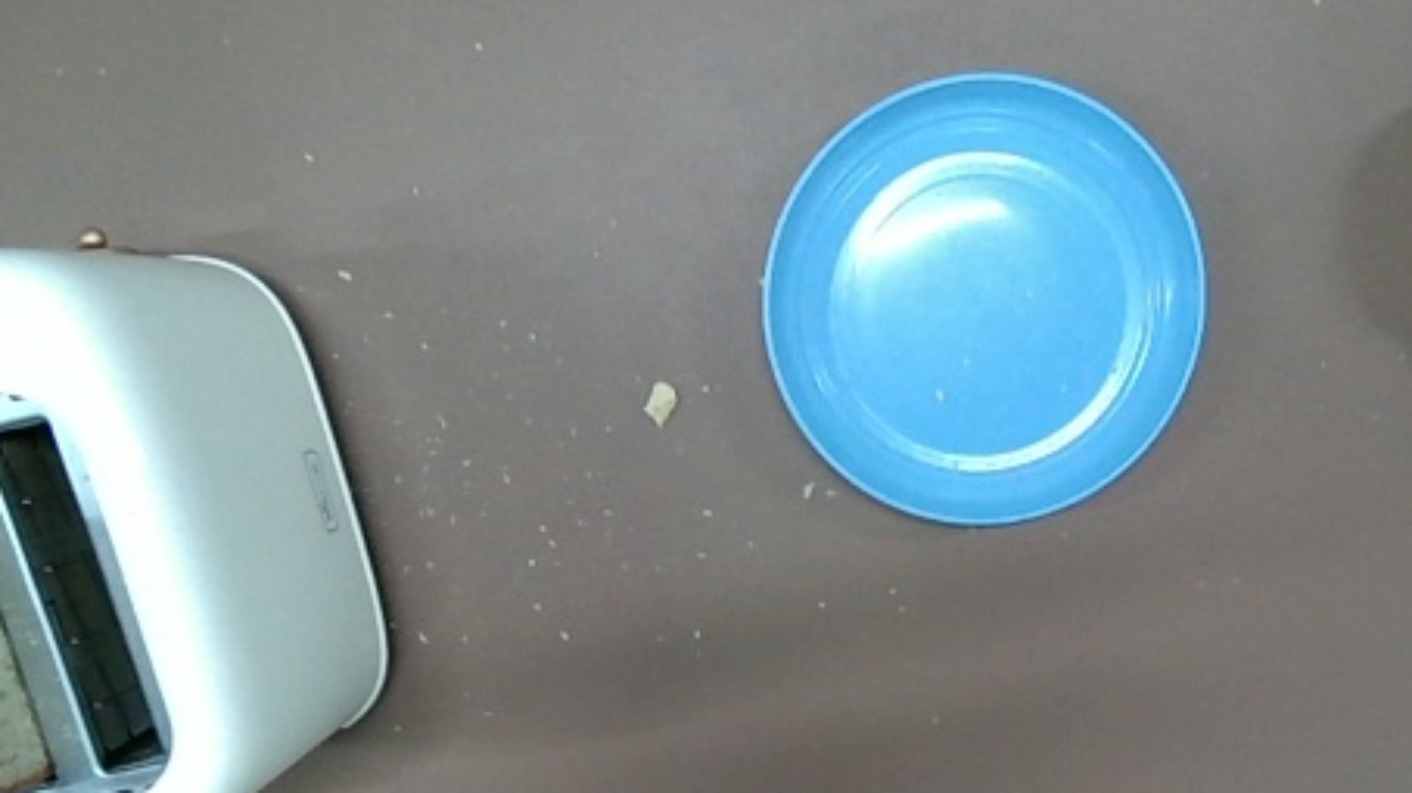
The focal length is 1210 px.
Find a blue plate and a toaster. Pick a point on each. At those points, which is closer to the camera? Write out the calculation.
Blue plate: pixel (987, 262), depth ≈ 55.2 cm
Toaster: pixel (116, 408), depth ≈ 41.5 cm
Depths: 41.5 < 55.2
Closer: toaster
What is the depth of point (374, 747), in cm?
60.4
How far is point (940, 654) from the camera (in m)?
0.595
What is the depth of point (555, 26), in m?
0.541
